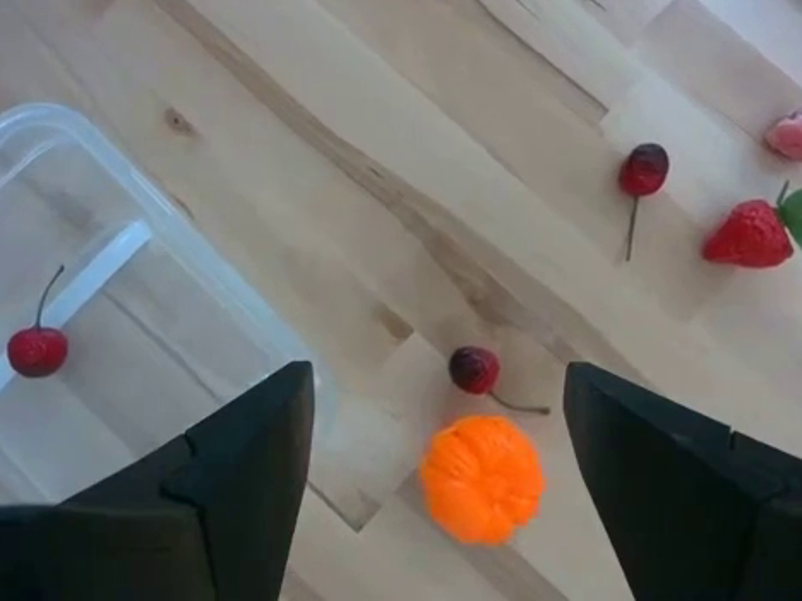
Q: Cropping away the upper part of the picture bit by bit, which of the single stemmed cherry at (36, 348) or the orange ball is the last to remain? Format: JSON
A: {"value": "the orange ball"}
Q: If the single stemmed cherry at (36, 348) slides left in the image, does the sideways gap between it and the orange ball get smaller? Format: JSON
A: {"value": "no"}
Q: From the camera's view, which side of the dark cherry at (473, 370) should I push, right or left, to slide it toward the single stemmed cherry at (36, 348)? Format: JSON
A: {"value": "right"}
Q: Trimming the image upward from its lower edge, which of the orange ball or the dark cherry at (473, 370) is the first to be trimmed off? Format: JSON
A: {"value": "the orange ball"}
